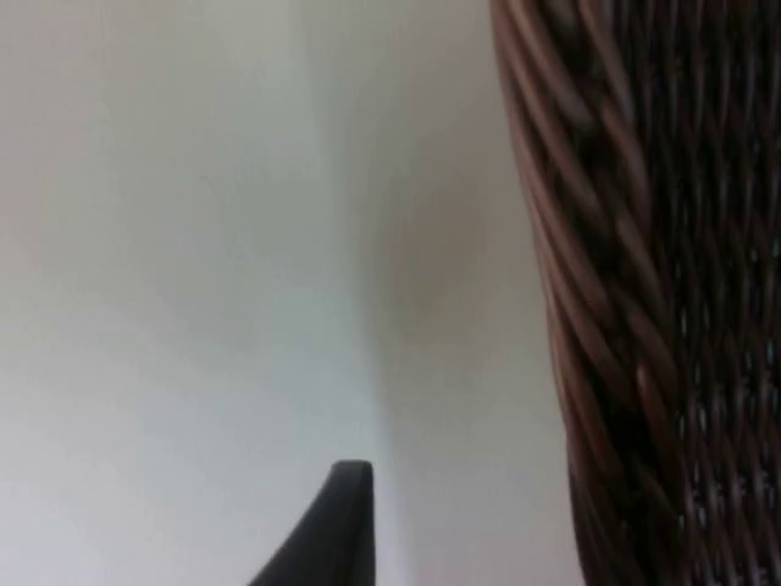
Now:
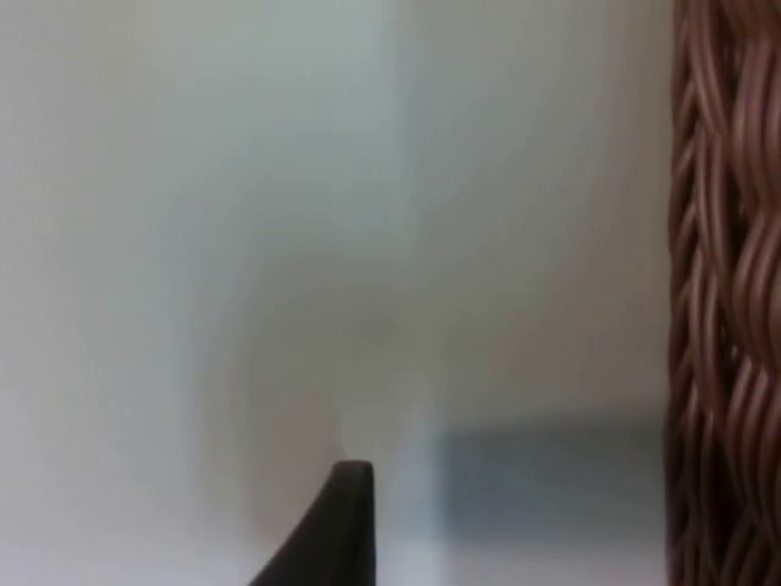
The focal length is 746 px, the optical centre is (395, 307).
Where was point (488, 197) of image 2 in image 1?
[398, 176]
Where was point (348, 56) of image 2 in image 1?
[277, 81]
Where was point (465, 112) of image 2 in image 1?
[373, 113]
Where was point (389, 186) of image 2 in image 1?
[319, 173]
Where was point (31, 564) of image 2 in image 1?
[82, 459]
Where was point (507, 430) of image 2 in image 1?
[433, 357]
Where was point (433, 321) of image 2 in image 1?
[364, 274]
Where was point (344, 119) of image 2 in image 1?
[279, 126]
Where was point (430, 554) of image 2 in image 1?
[380, 456]
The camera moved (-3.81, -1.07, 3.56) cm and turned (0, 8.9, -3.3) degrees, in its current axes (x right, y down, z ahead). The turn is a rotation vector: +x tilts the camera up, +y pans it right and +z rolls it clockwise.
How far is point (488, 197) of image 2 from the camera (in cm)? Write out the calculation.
Same point in image 1: (398, 176)
Lens distortion: small
Without the rotation = (398, 176) rotated by (0, -8.9, 3.3) degrees = (289, 172)
Disparity in x = 289 - 488 = -199 px
Pixels from centre = 289 - 395 = -106 px
Depth = (focal length · move right - pixels from centre · move ahead) / disparity = (746 · (-3.81) - (-106) · 3.56) / (-199) = (-2842.26 - (-377.36)) / (-199) = -2464.9 / (-199) = 12.4 cm
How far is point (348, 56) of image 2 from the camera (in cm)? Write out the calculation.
Same point in image 1: (277, 81)
Lens distortion: small
Without the rotation = (277, 81) rotated by (0, -8.9, 3.3) degrees = (168, 63)
Disparity in x = 168 - 348 = -180 px
Pixels from centre = 168 - 395 = -227 px
Depth = (focal length · move right - pixels from centre · move ahead) / disparity = (746 · (-3.81) - (-227) · 3.56) / (-180) = (-2842.26 - (-808.12)) / (-180) = -2034.14 / (-180) = 11.3 cm
